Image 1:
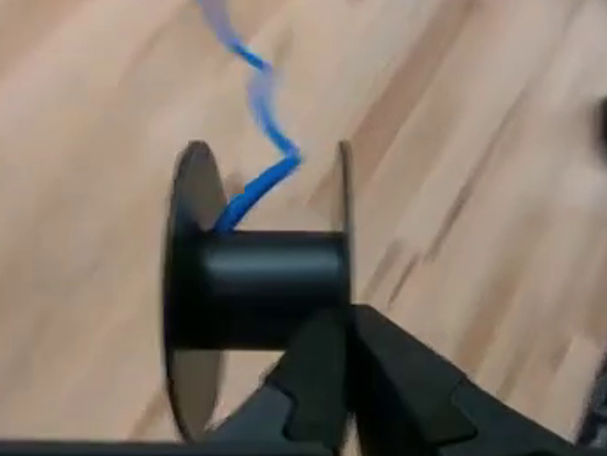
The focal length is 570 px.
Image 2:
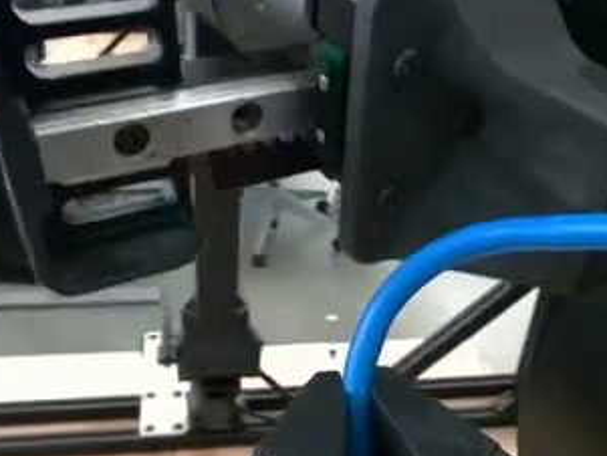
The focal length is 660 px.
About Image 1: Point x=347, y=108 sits 43.4 centimetres from the camera.
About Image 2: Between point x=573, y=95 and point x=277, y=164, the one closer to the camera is point x=573, y=95.
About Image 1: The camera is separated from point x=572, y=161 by 57.2 centimetres.
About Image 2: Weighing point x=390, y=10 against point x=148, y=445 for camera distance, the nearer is point x=390, y=10.
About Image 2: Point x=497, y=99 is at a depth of 10.3 centimetres.
